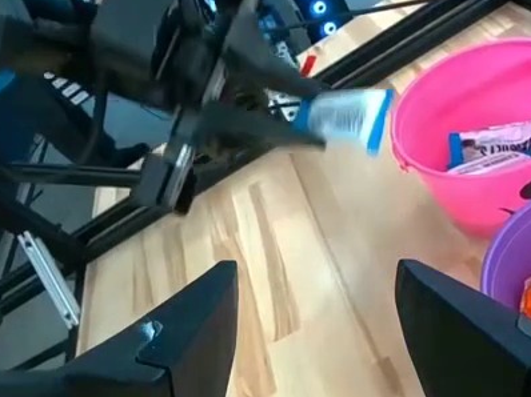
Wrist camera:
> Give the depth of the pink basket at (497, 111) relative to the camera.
I'd say 409 mm.
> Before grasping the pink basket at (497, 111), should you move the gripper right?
Yes
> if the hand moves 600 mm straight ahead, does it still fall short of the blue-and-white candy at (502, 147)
No
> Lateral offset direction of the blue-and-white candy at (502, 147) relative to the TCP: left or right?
Right.
